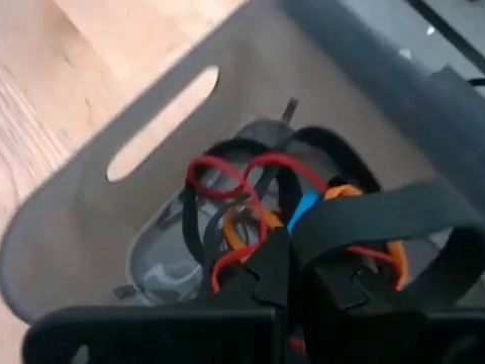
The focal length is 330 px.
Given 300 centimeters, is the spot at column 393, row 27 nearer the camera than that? yes
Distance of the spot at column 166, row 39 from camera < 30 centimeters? yes
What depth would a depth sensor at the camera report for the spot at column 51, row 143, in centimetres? 18 centimeters
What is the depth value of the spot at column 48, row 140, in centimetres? 18 centimeters
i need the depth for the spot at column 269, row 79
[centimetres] 20 centimeters
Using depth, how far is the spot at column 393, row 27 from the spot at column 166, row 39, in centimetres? 136 centimeters
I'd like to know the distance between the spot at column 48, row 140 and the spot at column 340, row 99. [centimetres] 17 centimeters
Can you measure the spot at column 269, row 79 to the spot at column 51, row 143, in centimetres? 13 centimeters
